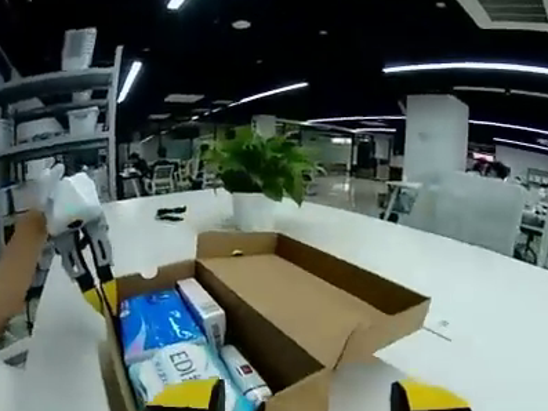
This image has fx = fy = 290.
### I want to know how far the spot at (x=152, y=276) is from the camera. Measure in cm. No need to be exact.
About 39 cm

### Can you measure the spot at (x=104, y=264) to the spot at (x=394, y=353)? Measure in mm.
About 409 mm

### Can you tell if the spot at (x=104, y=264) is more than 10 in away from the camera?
Yes

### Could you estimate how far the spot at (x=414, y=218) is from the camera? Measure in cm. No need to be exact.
About 111 cm

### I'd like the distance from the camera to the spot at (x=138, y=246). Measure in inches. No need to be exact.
About 31 in

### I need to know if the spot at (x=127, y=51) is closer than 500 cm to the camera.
Yes

